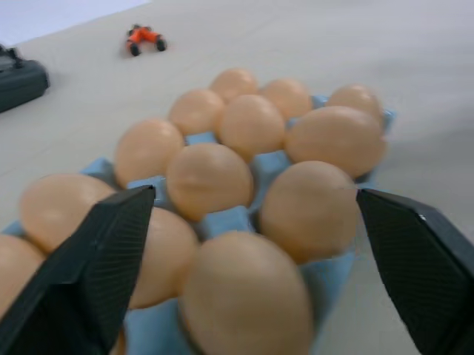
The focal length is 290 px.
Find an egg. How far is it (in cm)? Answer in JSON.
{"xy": [147, 147], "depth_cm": 14.9}
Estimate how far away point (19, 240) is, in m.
0.121
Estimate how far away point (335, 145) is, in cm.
13.8
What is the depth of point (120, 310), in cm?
7.1
